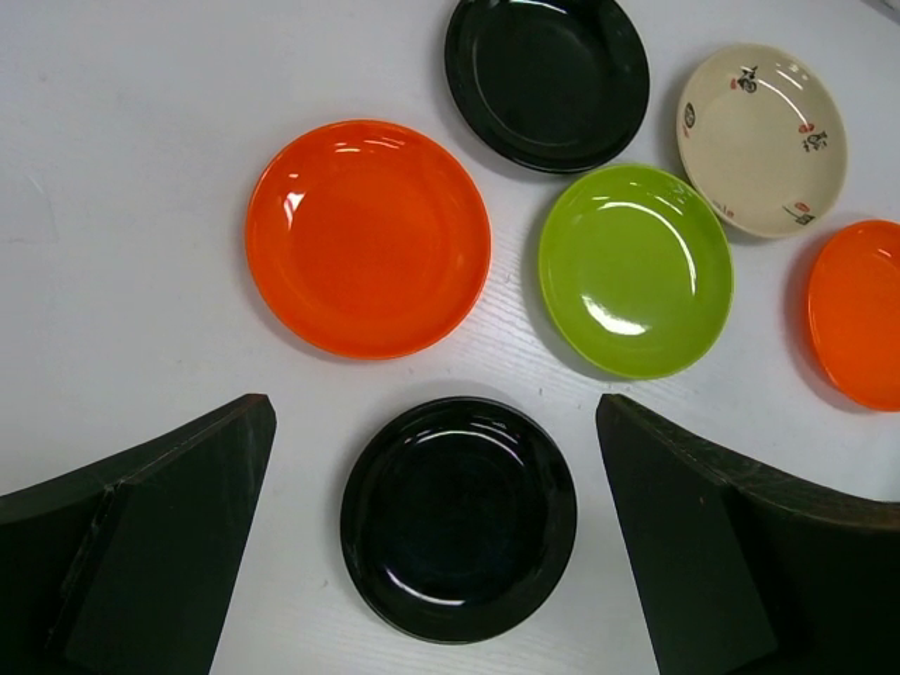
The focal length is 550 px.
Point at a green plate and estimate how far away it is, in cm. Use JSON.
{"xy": [636, 259], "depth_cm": 39.3}
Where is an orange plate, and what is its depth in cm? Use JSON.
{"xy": [370, 231], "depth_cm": 34.9}
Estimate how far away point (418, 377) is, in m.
0.354
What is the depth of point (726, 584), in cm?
8.1
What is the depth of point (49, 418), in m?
0.306
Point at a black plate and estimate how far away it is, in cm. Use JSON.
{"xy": [457, 512], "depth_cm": 34.5}
